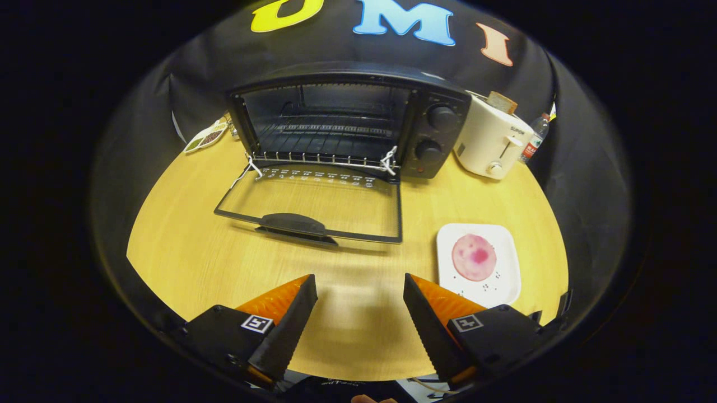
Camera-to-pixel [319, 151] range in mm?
296 millimetres

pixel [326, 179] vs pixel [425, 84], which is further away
pixel [326, 179]

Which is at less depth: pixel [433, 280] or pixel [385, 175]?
pixel [433, 280]

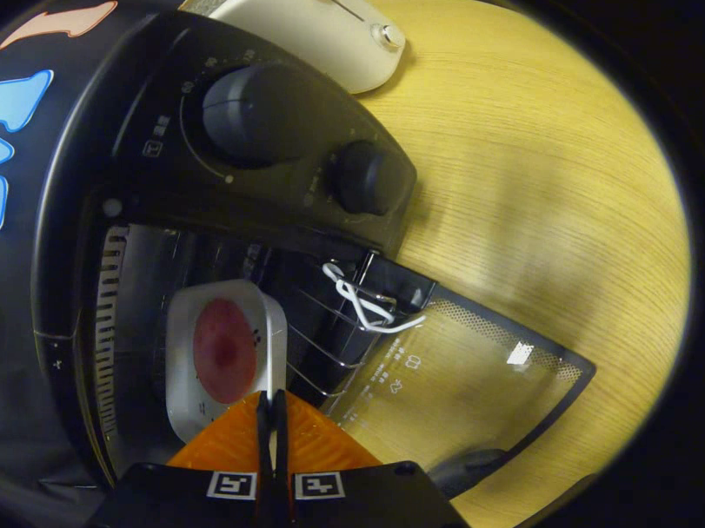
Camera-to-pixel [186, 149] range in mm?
59 millimetres

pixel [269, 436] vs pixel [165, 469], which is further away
pixel [269, 436]

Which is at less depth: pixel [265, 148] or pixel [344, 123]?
pixel [265, 148]

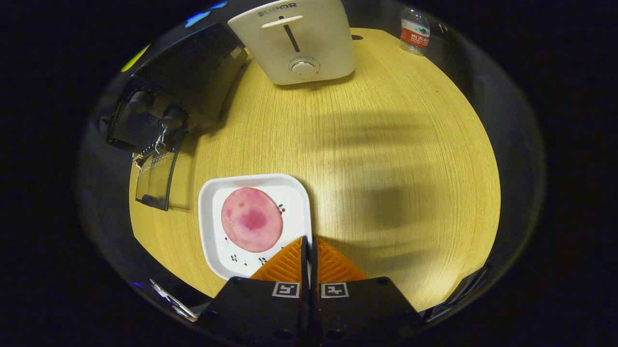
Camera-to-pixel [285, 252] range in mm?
113 millimetres

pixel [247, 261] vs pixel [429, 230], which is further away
pixel [247, 261]

